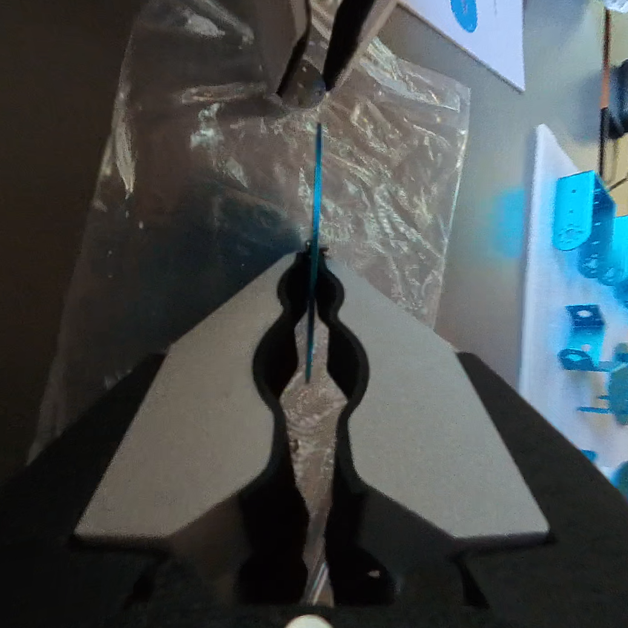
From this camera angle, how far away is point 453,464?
0.073 meters

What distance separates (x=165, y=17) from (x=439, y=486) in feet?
0.531

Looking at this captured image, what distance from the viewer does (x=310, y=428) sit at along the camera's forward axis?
0.627ft

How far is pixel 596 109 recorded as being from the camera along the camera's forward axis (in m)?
0.476

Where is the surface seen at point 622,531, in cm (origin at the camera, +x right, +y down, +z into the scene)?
(4.1, 2.9, 6.4)

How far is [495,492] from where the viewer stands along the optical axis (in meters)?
0.069

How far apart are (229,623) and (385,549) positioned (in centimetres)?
2.7

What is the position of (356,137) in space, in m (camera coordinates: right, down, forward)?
(0.019, -0.079, 0.219)

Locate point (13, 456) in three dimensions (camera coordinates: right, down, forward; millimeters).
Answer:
(-74, 35, 121)

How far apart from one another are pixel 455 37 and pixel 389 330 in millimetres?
259

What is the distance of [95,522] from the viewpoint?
66 millimetres

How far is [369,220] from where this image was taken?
223mm

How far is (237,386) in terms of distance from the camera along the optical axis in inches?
3.45

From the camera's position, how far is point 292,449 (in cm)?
18.4

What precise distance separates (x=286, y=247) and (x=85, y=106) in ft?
0.264

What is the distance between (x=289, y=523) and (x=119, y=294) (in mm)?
102

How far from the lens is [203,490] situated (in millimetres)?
70
